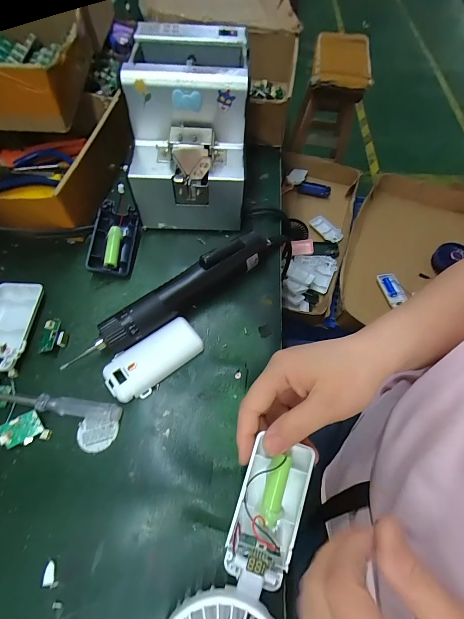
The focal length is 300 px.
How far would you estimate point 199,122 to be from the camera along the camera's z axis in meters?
0.322

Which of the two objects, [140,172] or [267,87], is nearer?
[140,172]

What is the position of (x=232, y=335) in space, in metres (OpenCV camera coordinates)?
(0.000, 0.027, 0.317)

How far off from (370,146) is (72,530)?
6.659 ft

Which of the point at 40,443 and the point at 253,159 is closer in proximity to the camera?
the point at 40,443

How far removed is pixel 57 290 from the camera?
339 mm

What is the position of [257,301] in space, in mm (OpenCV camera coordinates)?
(28, -8, 336)

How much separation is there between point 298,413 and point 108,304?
0.227m

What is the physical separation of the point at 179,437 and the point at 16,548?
139 mm

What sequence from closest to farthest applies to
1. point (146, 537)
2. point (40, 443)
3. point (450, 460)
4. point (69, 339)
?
1. point (450, 460)
2. point (146, 537)
3. point (40, 443)
4. point (69, 339)

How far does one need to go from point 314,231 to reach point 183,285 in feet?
2.027

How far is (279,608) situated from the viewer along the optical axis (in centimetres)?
21.5

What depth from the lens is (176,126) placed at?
312 millimetres

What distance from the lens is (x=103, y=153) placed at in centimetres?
41.8

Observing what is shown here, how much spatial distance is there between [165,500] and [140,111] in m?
0.362

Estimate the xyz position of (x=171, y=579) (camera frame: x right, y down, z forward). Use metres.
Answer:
(-0.044, 0.197, 0.222)

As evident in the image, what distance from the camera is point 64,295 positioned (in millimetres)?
336

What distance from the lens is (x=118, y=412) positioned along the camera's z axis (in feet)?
0.882

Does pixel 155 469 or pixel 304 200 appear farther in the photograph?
pixel 304 200

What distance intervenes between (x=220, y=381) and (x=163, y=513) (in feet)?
0.373

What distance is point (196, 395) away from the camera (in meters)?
0.287

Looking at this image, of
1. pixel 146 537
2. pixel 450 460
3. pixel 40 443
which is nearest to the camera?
pixel 450 460

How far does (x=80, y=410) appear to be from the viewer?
266 millimetres
